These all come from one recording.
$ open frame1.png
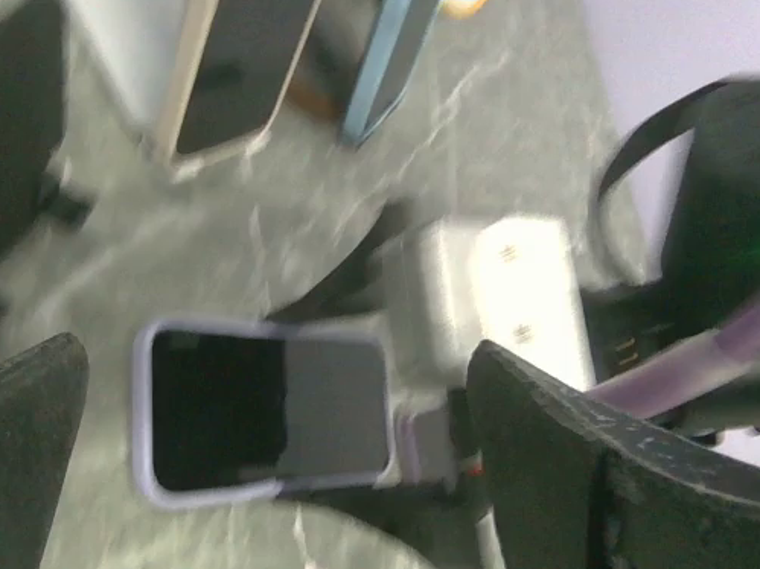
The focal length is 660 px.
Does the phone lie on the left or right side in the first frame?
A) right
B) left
B)
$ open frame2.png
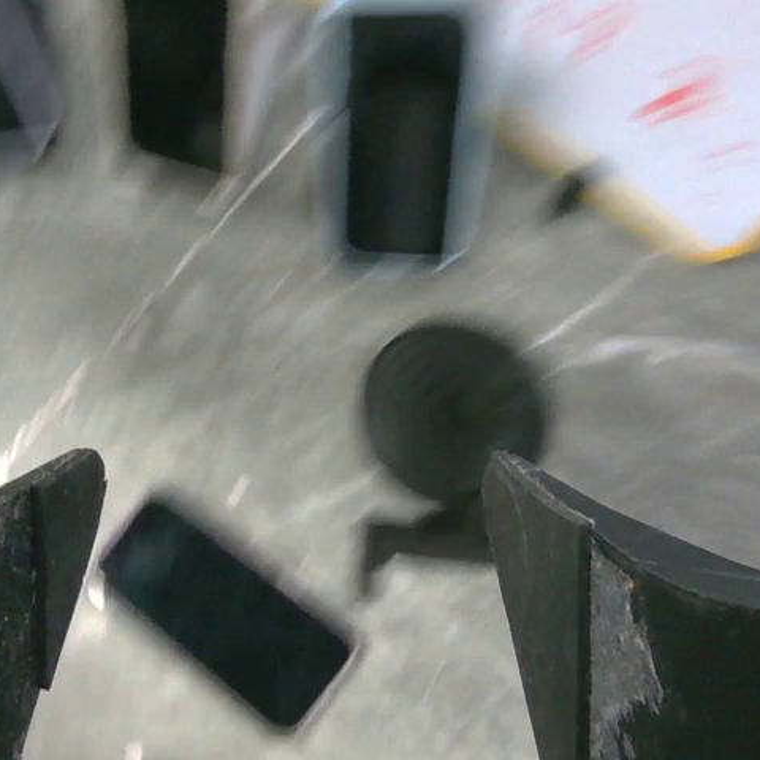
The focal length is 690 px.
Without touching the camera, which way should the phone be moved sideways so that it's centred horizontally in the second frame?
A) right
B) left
A)
